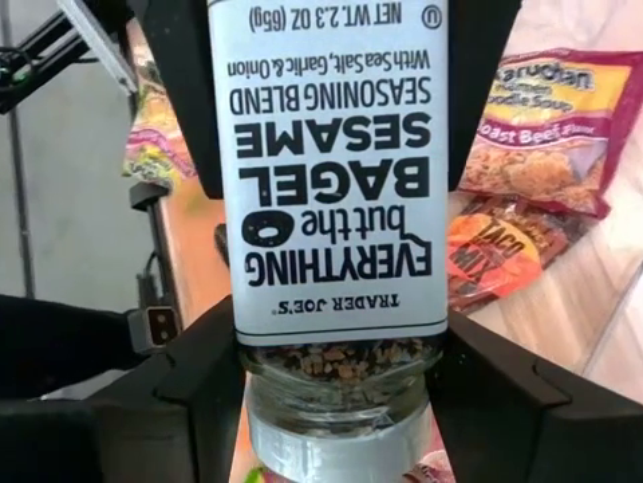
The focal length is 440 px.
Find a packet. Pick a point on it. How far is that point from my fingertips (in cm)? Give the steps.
Where the fingertips would meet: at (336, 317), depth ≈ 10.9 cm
Packet: at (567, 95), depth ≈ 30.7 cm
Forward = object depth - fingertip depth = 30.7 - 10.9 = 19.8 cm
Right of the fingertips ≈ 18.4 cm
Down from the fingertips ≈ -12.4 cm
Total distance = sqrt(forward^2 + right^2 + down^2) = sqrt(19.8^2 + 18.4^2 + (-12.4)^2) = 29.7 cm
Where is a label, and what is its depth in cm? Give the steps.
Position in the image: (331, 67)
Opposite edges: (224, 172), (446, 172)
Apparent span = 446 - 224 = 222 px
Real span ≈ 4.2 cm
Depth = focal length * real span / apparent span = 440 * 4.2 / 222 = 8.3 cm
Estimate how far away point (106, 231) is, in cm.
172.5
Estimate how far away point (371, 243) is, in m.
0.083
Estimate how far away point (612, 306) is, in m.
0.317
